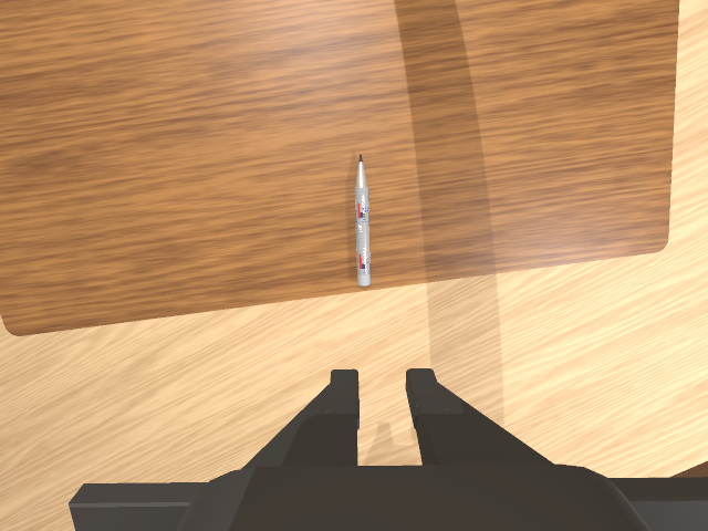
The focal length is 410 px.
To line the hand up with the surface at (404,175), how far left or right, and how far up or down? Answer in a sentence. -> In the plane perpendicular to the gripper's axis, the tool must move to align with the surface at (404,175) by 1.6 inches right and 1.9 inches up.
If the end effector travels 27 inches straight along where it's pointed, does it stop short of the surface at (643,306)? -> no
left shift needed to align gripper with the surface at (506,349)? -> no
How far must I translate sideways so my jaws align with the surface at (643,306)? Answer in a sentence. -> The side-to-side move that centers the gripper on the surface at (643,306) is 11.8 inches right.
How far are you from the marker? Measure from the fingertips. Tell me briefly. -> The marker lies roughly 10.5 inches from the fingertips.
